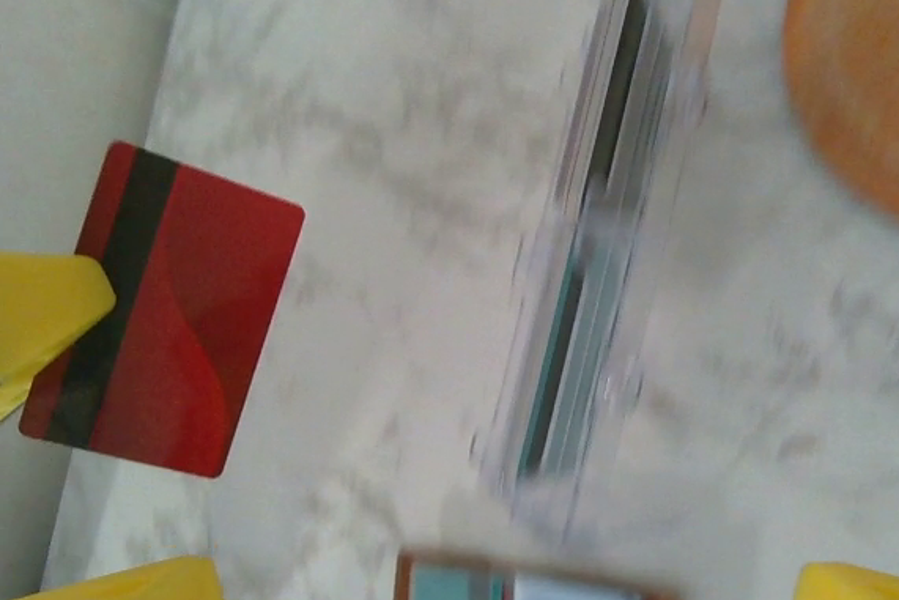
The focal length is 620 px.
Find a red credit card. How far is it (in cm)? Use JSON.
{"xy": [194, 248], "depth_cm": 17.5}
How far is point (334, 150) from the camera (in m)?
0.456
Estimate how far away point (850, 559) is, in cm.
22.3
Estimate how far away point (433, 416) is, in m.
0.354
